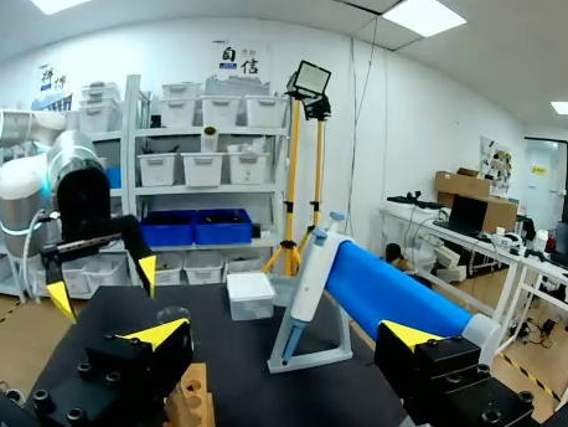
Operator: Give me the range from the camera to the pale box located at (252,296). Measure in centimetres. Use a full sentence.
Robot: The camera is separated from the pale box located at (252,296) by 58.6 cm.
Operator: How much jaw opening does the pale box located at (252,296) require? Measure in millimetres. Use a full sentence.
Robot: Edge to edge, the pale box located at (252,296) spans 109 mm.
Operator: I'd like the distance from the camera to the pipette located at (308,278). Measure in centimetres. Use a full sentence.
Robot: From the viewpoint of this photo, the pipette located at (308,278) is 31.6 cm away.
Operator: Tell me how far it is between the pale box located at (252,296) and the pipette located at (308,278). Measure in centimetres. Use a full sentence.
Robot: In the real scene, the pale box located at (252,296) and the pipette located at (308,278) are separated by 30.2 cm, point to point.
